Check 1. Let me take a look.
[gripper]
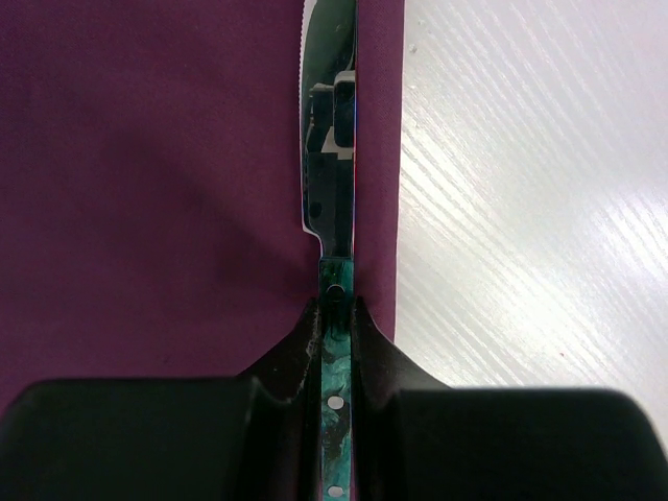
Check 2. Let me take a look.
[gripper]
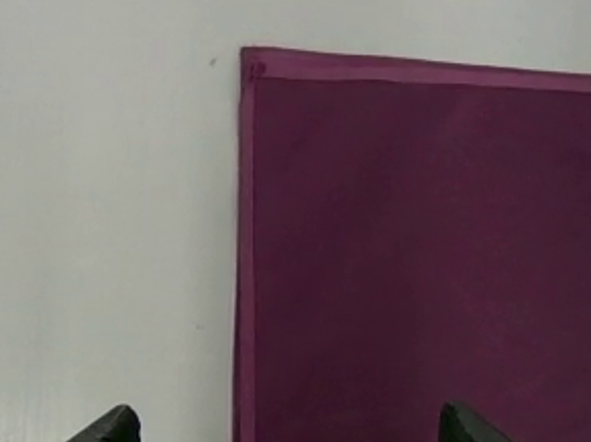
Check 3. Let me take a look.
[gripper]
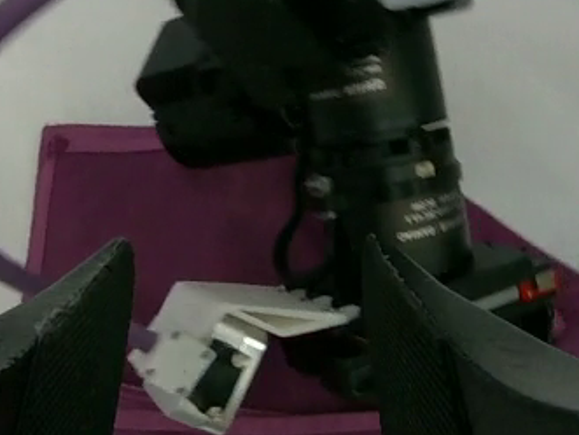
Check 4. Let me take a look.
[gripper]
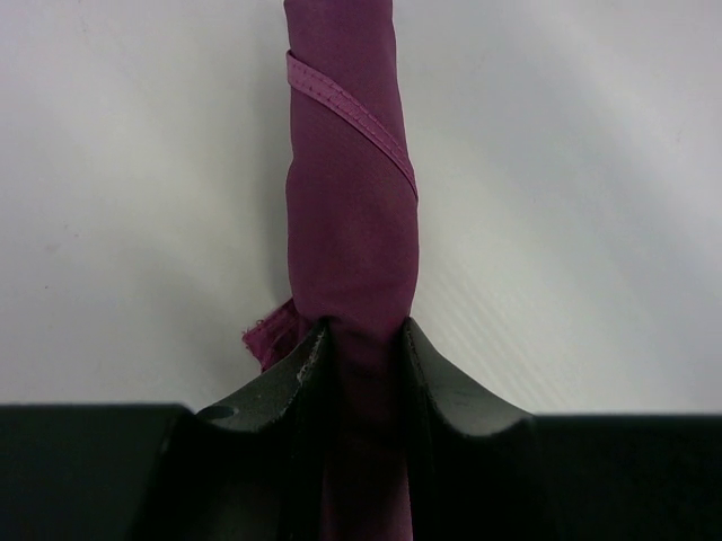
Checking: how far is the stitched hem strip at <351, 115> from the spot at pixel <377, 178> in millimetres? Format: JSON {"result_mm": 22}
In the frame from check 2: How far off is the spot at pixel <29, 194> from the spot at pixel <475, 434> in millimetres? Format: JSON {"result_mm": 360}
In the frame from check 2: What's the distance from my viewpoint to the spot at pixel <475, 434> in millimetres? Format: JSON {"result_mm": 120}
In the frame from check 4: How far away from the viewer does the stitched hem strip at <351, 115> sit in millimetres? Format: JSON {"result_mm": 142}
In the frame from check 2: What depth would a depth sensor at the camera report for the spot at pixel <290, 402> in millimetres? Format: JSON {"result_mm": 427}
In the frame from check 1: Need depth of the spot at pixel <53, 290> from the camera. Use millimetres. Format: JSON {"result_mm": 137}
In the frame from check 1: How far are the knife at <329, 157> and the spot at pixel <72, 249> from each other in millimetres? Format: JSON {"result_mm": 90}
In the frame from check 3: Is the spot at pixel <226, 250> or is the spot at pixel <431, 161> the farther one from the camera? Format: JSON {"result": "spot at pixel <226, 250>"}
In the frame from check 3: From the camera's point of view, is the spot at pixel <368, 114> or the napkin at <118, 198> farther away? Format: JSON {"result": "napkin at <118, 198>"}
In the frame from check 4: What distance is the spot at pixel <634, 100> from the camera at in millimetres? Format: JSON {"result_mm": 225}
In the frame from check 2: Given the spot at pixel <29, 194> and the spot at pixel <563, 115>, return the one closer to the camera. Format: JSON {"result": "spot at pixel <29, 194>"}
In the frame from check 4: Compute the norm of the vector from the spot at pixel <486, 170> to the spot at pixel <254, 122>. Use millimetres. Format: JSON {"result_mm": 98}
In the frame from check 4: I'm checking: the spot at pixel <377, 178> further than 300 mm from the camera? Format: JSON {"result": false}
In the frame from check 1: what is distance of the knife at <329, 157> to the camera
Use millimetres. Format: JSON {"result_mm": 134}
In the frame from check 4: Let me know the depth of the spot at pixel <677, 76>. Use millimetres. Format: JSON {"result_mm": 238}
